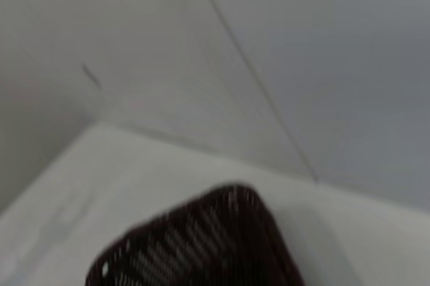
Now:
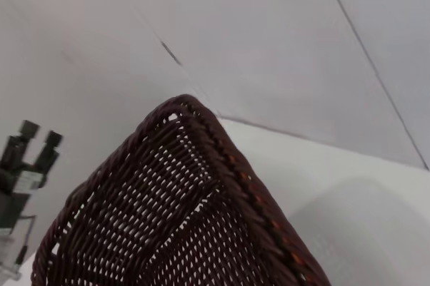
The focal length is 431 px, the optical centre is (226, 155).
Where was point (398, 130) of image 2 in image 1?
[295, 153]
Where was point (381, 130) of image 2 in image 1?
[281, 151]
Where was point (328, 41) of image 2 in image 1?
[238, 84]
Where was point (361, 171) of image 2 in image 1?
[267, 183]
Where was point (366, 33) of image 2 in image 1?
[268, 83]
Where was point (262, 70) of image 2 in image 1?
[181, 98]
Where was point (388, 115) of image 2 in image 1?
[287, 141]
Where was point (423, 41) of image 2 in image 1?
[309, 94]
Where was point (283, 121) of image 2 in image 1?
[201, 139]
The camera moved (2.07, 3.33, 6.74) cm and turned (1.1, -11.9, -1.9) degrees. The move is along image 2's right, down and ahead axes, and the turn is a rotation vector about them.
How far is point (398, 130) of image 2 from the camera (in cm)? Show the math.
In image 1: (295, 153)
Lens distortion: small
Without the rotation = (295, 153) rotated by (-1.1, 11.9, 1.9) degrees = (391, 165)
Parallax in y = 165 - 130 = 35 px
Pixels from centre = 165 - 155 = 10 px
Depth = (focal length · move down - pixels from centre · move ahead) / parallax = (431 · 3.33 - 10 · 6.74) / 35 = (1435.23 - 67.4) / 35 = 1367.83 / 35 = 39.1 cm
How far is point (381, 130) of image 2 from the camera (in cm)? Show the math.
In image 1: (281, 151)
Lens distortion: small
Without the rotation = (281, 151) rotated by (-1.1, 11.9, 1.9) degrees = (376, 163)
Parallax in y = 163 - 130 = 33 px
Pixels from centre = 163 - 155 = 8 px
Depth = (focal length · move down - pixels from centre · move ahead) / parallax = (431 · 3.33 - 8 · 6.74) / 33 = (1435.23 - 53.92) / 33 = 1381.31 / 33 = 41.9 cm
